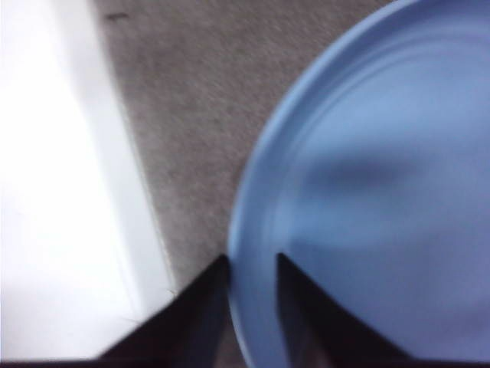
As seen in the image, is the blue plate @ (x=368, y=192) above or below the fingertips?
Above

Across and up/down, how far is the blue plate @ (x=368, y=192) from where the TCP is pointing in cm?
Right: 4.5 centimeters, up: 2.0 centimeters

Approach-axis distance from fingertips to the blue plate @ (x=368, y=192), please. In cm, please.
1.9 centimeters

